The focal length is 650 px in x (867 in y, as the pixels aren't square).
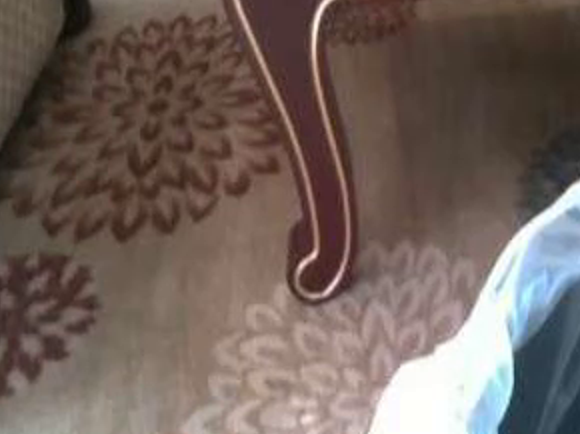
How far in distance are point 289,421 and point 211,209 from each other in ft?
1.142

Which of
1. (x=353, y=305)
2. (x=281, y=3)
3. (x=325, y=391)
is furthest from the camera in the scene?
(x=353, y=305)

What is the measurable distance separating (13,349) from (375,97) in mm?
647

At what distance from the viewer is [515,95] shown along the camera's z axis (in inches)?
44.42

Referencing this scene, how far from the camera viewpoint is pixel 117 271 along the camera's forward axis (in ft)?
3.201

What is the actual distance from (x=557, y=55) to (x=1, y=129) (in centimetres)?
96.5

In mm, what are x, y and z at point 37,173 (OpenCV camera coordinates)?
(-401, -51, 1150)

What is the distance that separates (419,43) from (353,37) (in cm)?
13.4

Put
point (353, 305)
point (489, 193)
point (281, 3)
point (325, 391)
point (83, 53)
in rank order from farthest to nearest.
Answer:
point (83, 53)
point (489, 193)
point (353, 305)
point (325, 391)
point (281, 3)

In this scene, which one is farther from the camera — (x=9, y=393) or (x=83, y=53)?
(x=83, y=53)

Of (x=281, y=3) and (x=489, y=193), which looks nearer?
(x=281, y=3)

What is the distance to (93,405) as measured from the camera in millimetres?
827

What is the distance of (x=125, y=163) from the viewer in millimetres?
1138

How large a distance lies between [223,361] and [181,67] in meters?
0.599

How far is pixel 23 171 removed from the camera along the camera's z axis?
3.803 feet

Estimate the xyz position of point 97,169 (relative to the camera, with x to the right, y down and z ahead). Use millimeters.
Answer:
(-305, -56, 1136)

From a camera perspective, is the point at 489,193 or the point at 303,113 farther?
the point at 489,193

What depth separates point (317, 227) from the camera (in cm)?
82.7

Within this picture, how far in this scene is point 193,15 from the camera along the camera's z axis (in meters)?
1.448

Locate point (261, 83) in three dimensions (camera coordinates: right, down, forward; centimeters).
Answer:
(-2.8, -11.1, 74.9)

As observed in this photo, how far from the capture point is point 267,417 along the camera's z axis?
773 millimetres

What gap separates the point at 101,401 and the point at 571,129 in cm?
78.6

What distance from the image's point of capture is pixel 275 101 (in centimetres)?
75.3
